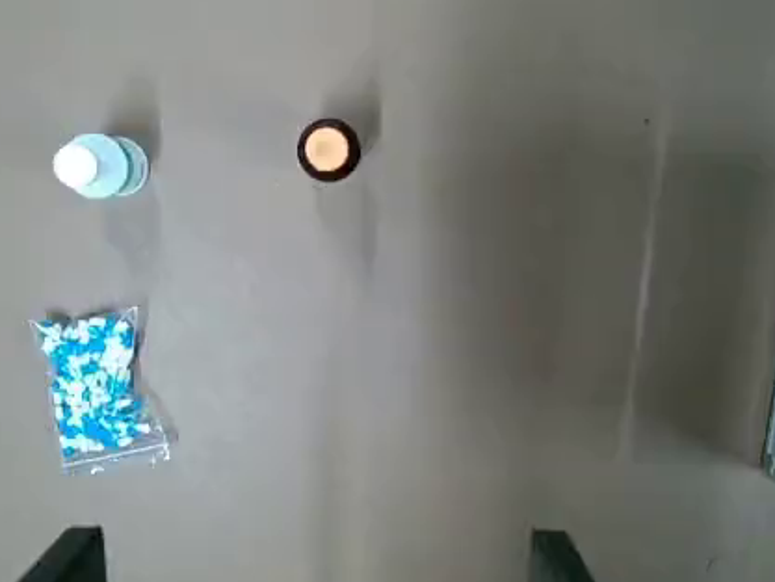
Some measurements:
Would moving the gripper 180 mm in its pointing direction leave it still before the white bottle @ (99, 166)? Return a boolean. true
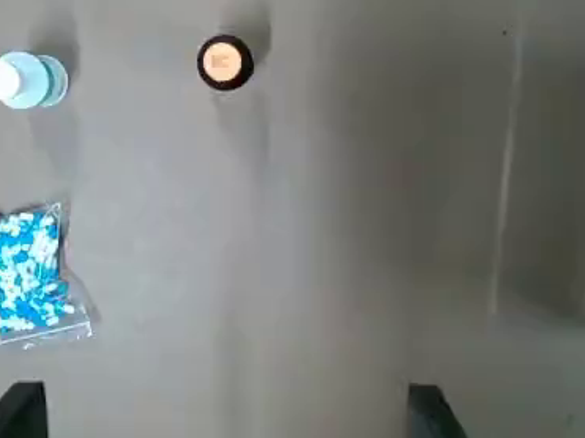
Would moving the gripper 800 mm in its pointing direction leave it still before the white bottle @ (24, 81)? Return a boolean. false
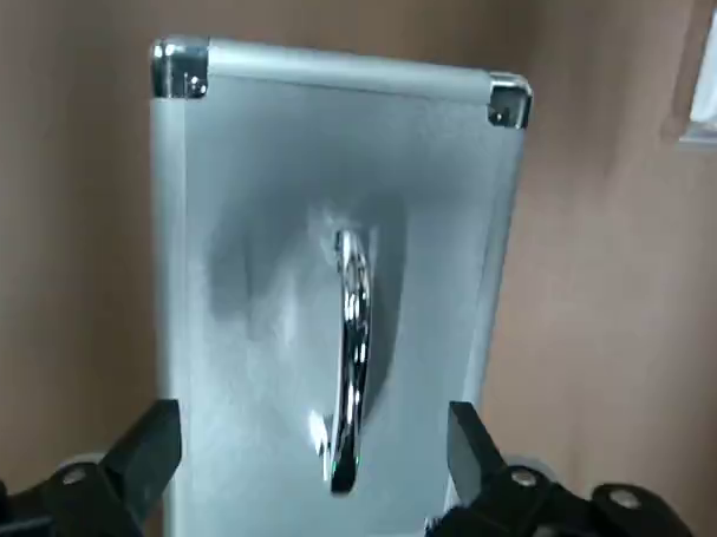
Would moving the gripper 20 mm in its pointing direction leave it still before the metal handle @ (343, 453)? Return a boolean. true
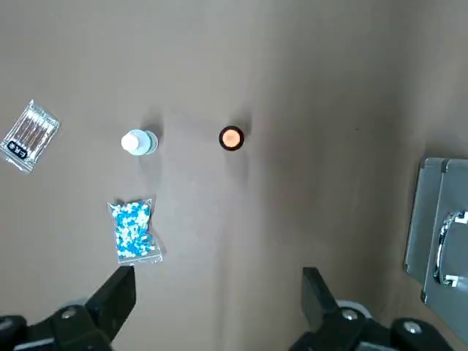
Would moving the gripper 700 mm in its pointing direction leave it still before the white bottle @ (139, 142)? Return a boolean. false
